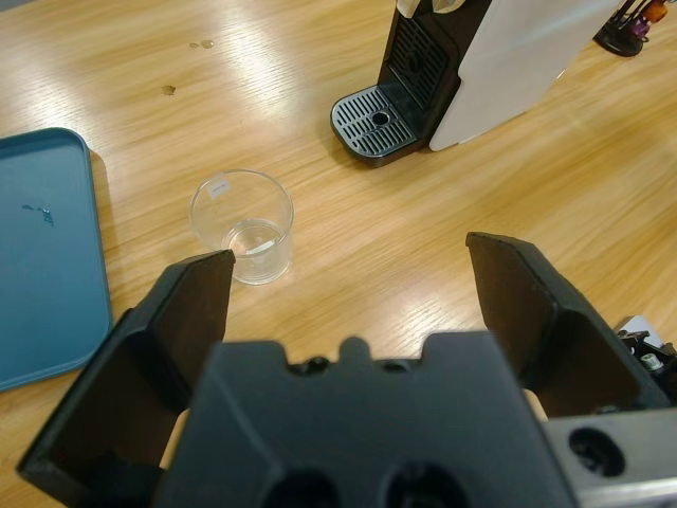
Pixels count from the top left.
(1) How far away does pixel (588,84) sit from the point where this was shot? Answer in a sentence.
Solution: The camera is 45.1 cm from pixel (588,84).
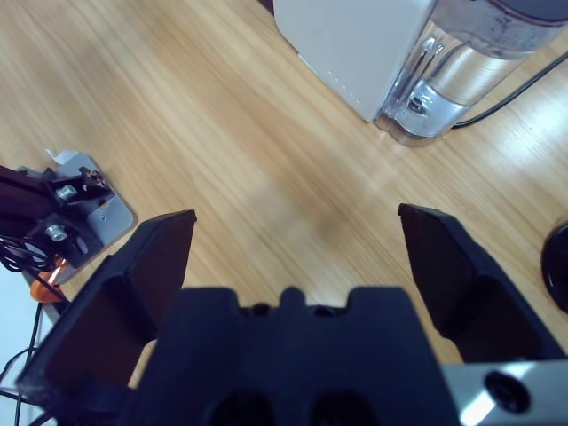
(2) How far away does pixel (515,298) sit from the point where this was shot? Answer in a sentence.
Solution: The camera is 6.3 cm from pixel (515,298).
